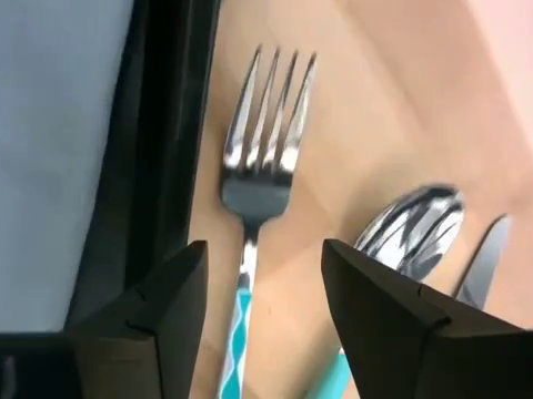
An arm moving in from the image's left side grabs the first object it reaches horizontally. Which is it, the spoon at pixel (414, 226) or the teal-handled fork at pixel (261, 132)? the teal-handled fork
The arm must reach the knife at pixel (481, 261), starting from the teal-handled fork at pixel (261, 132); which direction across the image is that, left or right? right
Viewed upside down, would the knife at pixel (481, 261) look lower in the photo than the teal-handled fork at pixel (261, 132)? no
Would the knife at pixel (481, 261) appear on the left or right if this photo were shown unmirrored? right
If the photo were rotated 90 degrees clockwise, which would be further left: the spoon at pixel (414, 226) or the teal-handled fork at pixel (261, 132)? the spoon
